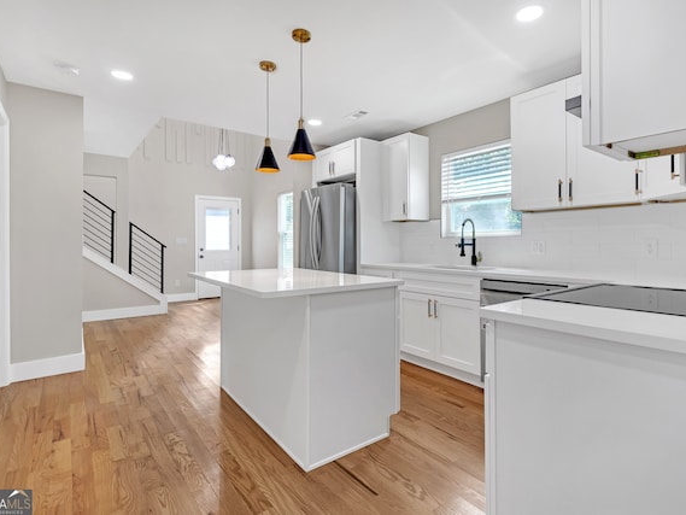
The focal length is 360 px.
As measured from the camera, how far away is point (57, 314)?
10.7ft

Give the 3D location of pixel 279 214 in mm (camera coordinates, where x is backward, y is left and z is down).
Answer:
(-7021, 1245, -844)

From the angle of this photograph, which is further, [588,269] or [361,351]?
[588,269]

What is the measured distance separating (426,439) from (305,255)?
2795mm

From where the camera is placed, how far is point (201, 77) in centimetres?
300

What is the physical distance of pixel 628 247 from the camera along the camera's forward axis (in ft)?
8.66

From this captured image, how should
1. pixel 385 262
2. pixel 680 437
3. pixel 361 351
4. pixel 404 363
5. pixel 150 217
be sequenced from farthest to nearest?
pixel 150 217, pixel 385 262, pixel 404 363, pixel 361 351, pixel 680 437

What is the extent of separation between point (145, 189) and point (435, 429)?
668 centimetres

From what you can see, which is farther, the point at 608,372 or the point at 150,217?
the point at 150,217

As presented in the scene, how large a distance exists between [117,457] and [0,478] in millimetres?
496

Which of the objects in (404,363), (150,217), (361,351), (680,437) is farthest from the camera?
(150,217)

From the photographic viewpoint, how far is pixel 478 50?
101 inches

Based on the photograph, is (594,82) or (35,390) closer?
(594,82)

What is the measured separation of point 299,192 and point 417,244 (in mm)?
1983

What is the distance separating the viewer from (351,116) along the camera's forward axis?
3856mm

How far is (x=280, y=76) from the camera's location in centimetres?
297

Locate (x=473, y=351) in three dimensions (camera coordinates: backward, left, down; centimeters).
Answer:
(-293, -106, 76)

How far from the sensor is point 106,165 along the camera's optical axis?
6.11m

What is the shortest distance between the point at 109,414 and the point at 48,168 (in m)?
2.24

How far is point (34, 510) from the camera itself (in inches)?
61.7

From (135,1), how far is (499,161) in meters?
3.08

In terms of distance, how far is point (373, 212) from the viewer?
4197 mm

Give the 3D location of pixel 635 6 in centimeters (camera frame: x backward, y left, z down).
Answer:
(-90, -72, -62)
